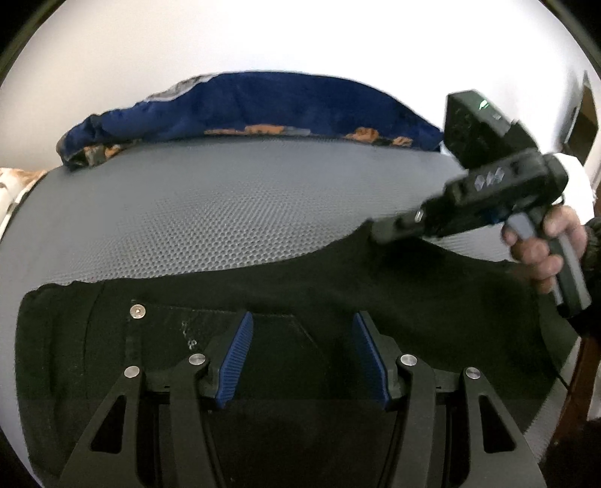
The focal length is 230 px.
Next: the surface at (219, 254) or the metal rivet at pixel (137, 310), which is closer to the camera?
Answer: Pretty sure it's the metal rivet at pixel (137, 310).
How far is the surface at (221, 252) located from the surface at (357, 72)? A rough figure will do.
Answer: Straight line: 45 centimeters.
